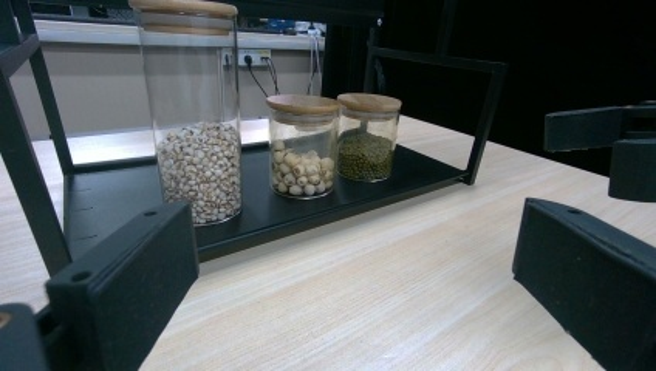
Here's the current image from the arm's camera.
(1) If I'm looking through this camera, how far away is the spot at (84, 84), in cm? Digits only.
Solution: 156.7
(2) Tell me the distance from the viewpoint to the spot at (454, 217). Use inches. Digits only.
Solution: 13.3
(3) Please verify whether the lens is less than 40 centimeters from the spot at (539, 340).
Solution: Yes
